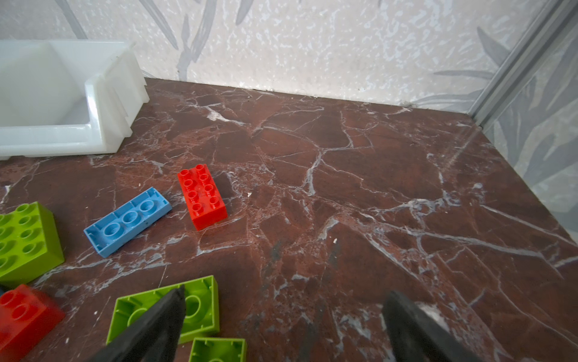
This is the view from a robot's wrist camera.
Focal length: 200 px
(1) Does forward motion of 18 centimetres put the gripper's fingertips on the far side of the point level with the blue brick located at column 119, row 227?
Solution: Yes.
(2) Looking at the image, is the red lego located at column 205, row 204 to the left or to the right of the gripper's fingertips?
Solution: Left.
(3) Considering the location of the red lego located at column 205, row 204, what displacement along the camera's left/right, up/down and forward/back would the blue brick located at column 119, row 227 need to reach it?
Solution: Right 7 centimetres; up 2 centimetres; forward 2 centimetres.
